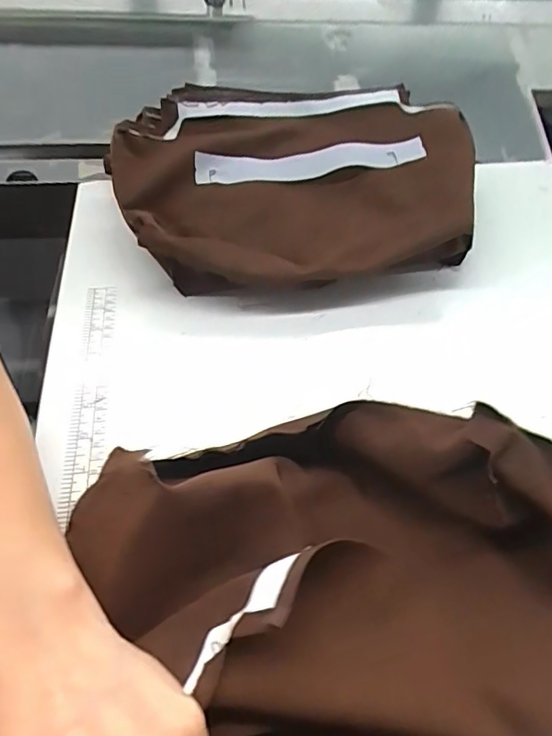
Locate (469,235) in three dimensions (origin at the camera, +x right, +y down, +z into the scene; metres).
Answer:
(0.168, -0.115, 0.471)

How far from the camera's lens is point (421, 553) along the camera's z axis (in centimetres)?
27.9

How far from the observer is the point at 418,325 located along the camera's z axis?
1.462 feet

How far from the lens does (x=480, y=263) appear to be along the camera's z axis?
49.3 cm

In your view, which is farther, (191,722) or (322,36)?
(322,36)

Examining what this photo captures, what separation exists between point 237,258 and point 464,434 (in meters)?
0.22

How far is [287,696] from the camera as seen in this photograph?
22.1 cm

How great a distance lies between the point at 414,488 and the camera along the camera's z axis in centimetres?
29.5

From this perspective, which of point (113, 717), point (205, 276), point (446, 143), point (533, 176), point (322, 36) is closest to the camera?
point (113, 717)

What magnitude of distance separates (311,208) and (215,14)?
0.59 metres

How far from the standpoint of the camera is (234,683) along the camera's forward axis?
0.720 feet

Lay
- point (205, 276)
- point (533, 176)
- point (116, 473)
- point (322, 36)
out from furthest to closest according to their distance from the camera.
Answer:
point (322, 36) > point (533, 176) > point (205, 276) > point (116, 473)

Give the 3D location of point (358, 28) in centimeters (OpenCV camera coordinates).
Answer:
(12.5, -51.1, 81.9)

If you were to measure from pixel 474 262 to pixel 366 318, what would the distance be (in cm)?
13.2

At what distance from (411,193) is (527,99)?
53.6 centimetres

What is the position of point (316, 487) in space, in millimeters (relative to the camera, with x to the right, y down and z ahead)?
(23, 66, 302)

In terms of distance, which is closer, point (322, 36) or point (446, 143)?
point (446, 143)

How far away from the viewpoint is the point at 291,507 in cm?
28.3

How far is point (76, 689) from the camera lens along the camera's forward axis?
17.9 cm

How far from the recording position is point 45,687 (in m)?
0.18

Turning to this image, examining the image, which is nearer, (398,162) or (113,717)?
(113,717)

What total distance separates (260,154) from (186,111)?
85 mm

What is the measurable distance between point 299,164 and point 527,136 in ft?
1.71
